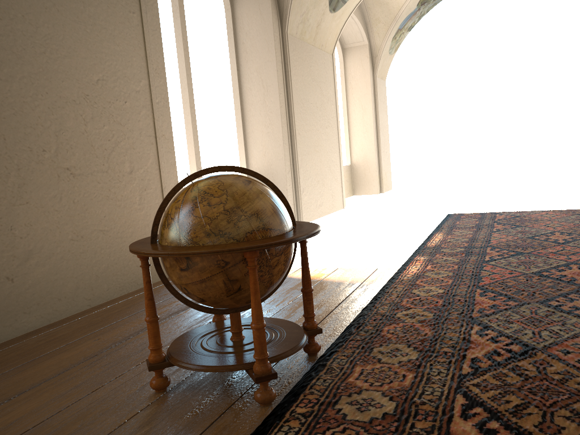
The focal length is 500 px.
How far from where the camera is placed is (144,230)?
6.50 metres

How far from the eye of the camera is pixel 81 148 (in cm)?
558

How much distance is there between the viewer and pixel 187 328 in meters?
4.61

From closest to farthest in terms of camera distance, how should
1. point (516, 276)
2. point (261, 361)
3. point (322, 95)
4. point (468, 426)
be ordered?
point (468, 426) < point (261, 361) < point (516, 276) < point (322, 95)

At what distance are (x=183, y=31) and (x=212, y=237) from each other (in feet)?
23.8

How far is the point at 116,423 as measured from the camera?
294cm

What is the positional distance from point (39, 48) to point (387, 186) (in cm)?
1535

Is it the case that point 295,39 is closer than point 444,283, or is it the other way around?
point 444,283

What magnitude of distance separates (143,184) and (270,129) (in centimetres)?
480

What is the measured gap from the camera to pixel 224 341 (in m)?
3.46

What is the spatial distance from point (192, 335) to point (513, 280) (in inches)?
133

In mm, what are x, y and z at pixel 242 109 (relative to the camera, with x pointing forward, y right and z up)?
(10987, -1035, 2593)

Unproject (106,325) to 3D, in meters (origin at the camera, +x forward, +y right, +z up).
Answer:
(4.92, -1.79, -0.96)

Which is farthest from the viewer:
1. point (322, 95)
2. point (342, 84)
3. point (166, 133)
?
point (342, 84)

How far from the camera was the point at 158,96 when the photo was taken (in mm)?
6970

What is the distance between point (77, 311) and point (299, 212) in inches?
254

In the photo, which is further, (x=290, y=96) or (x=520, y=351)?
(x=290, y=96)

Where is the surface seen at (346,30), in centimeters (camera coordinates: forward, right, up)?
(1702, 193, 666)

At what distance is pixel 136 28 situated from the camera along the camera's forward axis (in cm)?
645

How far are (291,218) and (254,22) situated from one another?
27.0ft

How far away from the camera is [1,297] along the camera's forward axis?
4.66 meters

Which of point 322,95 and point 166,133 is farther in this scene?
point 322,95

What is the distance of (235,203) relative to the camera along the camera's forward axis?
3043 mm
